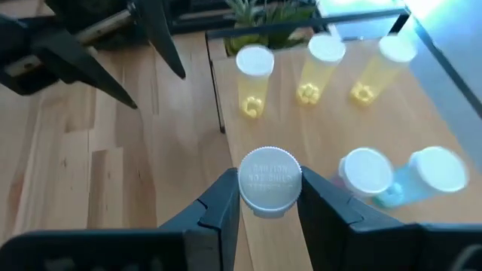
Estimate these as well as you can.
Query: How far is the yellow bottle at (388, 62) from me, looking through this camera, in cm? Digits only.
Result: 17.6
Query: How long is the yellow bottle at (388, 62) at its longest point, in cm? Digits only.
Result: 6.1
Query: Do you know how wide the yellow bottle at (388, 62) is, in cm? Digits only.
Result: 2.3
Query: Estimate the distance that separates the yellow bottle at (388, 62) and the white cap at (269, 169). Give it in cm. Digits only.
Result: 13.9
